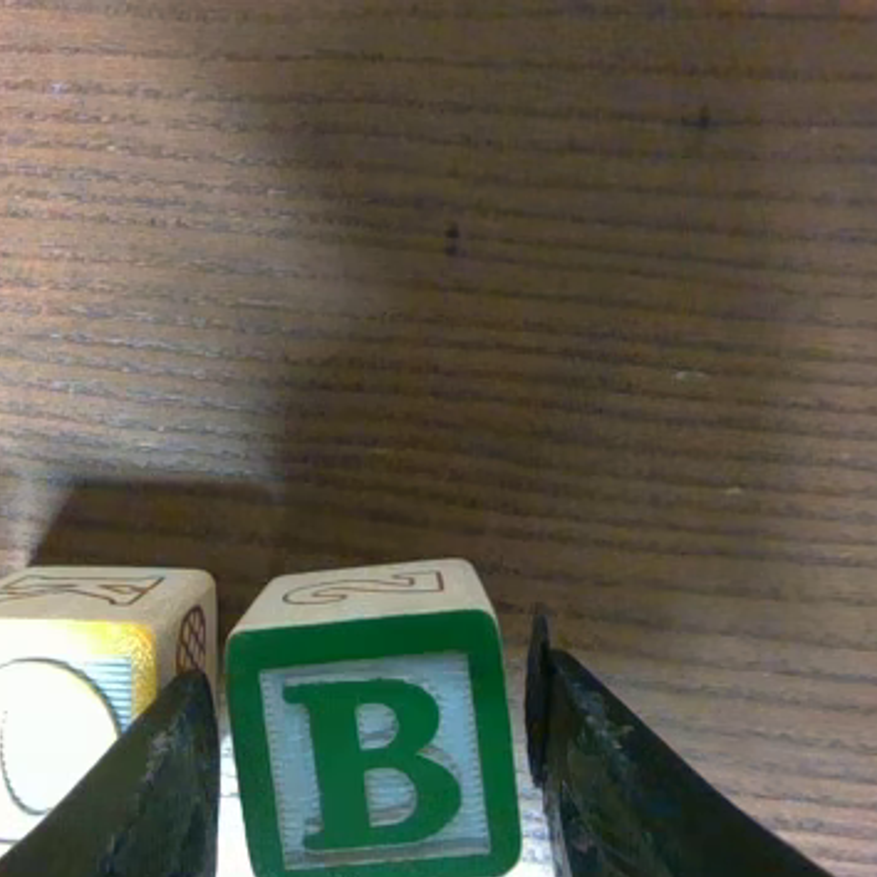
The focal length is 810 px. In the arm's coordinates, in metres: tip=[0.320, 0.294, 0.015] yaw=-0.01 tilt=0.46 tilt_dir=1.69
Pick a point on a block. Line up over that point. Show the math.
Block: pixel (367, 685)
Spot straight below the gripper: (354, 737)
Offset right in the picture ~ 0.003 m
Offset up in the picture ~ 0.010 m
Picture right, in the arm's axes = (cos(yaw), sin(yaw)) = (cos(-0.01), sin(-0.01)) = (1.000, -0.010)
Picture up, in the arm's axes = (-sin(yaw), cos(yaw)) = (0.010, 1.000)
Move = offset right * picture right + offset up * picture up = 0.003 * (1.000, -0.010) + 0.010 * (0.010, 1.000) = (0.003, 0.010) m
Goal = tip + move = (0.320, 0.294) + (0.003, 0.010) = (0.323, 0.304) m
Distance to move = sqrt(0.003**2 + 0.010**2) = 0.010 m
Lined up before the move (within 0.02 m)? 0.010 < 0.02, so yes
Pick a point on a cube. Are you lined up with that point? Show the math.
Cube: pixel (43, 660)
Spot straight below the gripper: (354, 737)
Offset right in the picture ~ -0.033 m
Offset up in the picture ~ 0.011 m
Picture right, in the arm's axes = (cos(yaw), sin(yaw)) = (cos(-0.01), sin(-0.01)) = (1.000, -0.010)
Picture up, in the arm's axes = (-sin(yaw), cos(yaw)) = (0.010, 1.000)
Move = offset right * picture right + offset up * picture up = -0.033 * (1.000, -0.010) + 0.011 * (0.010, 1.000) = (-0.033, 0.011) m
Goal = tip + move = (0.320, 0.294) + (-0.033, 0.011) = (0.287, 0.305) m
Distance to move = sqrt((-0.033)**2 + 0.011**2) = 0.035 m
Lined up (within 0.02 m)? 0.035 >= 0.02, so no
